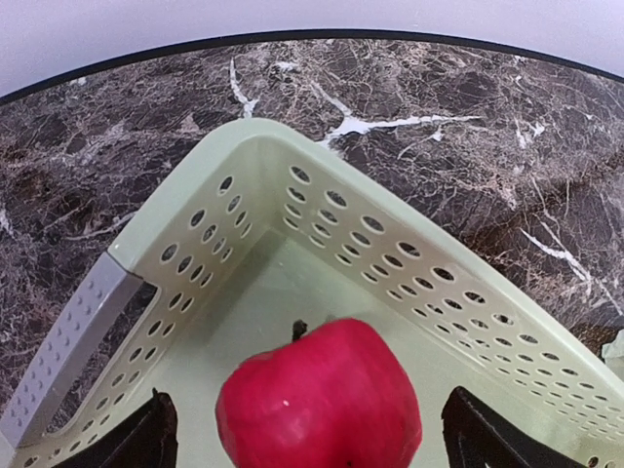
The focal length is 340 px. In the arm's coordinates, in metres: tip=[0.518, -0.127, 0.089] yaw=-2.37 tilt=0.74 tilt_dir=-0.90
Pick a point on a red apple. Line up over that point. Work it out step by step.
Red apple: pixel (326, 400)
Spot straight below the gripper: (311, 412)
Gap right in the image ≈ 0.004 m
Gap up in the image ≈ 0.006 m
Image right, in the arm's axes = (cos(yaw), sin(yaw)) = (cos(-2.37), sin(-2.37)) = (-0.717, -0.697)
Image up, in the arm's axes = (-sin(yaw), cos(yaw)) = (0.697, -0.717)
Move = gap right * image right + gap up * image up = 0.004 * (-0.717, -0.697) + 0.006 * (0.697, -0.717) = (0.001, -0.007) m
New position = tip + move = (0.518, -0.127) + (0.001, -0.007) = (0.519, -0.134) m
Distance to move = sqrt(0.001^2 + (-0.007)^2) = 0.007 m
Lined up already (within 0.02 m)? 0.007 < 0.02, so yes
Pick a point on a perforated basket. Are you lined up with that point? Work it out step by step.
Perforated basket: pixel (265, 234)
Spot straight below the gripper: (311, 412)
Gap right in the image ≈ -0.017 m
Gap up in the image ≈ 0.079 m
Image right, in the arm's axes = (cos(yaw), sin(yaw)) = (cos(-2.37), sin(-2.37)) = (-0.717, -0.697)
Image up, in the arm's axes = (-sin(yaw), cos(yaw)) = (0.697, -0.717)
Move = gap right * image right + gap up * image up = -0.017 * (-0.717, -0.697) + 0.079 * (0.697, -0.717) = (0.067, -0.045) m
New position = tip + move = (0.518, -0.127) + (0.067, -0.045) = (0.585, -0.172) m
Distance to move = sqrt(0.067^2 + (-0.045)^2) = 0.081 m
Lined up (within 0.02 m)? 0.081 >= 0.02, so no
